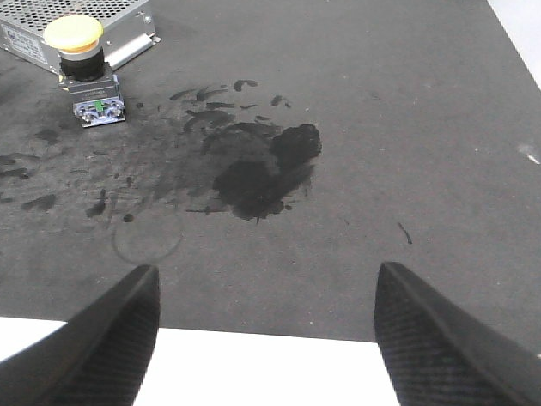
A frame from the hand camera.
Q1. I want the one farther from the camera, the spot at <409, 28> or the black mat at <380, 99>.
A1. spot at <409, 28>

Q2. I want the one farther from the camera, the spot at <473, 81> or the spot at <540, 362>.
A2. spot at <473, 81>

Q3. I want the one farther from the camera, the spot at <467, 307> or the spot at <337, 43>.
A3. spot at <337, 43>

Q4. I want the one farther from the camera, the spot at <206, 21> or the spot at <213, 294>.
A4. spot at <206, 21>

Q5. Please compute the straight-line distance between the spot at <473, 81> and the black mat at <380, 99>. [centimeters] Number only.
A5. 9.5

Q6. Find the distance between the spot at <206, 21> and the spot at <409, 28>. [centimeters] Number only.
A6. 21.7

